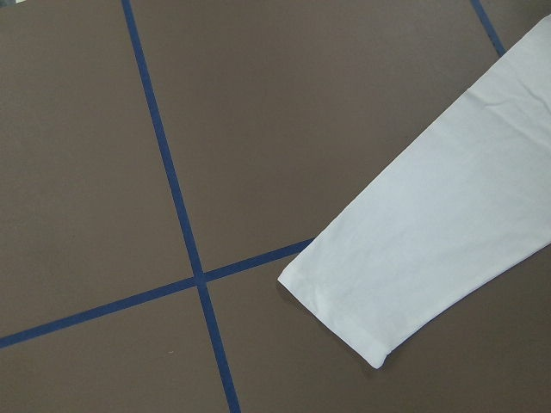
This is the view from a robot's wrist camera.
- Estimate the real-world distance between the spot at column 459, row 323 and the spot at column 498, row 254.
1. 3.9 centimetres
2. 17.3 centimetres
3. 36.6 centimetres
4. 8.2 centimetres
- 4
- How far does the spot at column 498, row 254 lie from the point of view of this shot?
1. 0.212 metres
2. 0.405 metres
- 2
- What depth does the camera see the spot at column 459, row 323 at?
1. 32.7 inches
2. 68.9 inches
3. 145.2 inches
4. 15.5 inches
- 4
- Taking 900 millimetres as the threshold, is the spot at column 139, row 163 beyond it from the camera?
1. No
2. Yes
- 1
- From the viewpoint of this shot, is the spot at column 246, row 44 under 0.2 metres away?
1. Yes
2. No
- 2
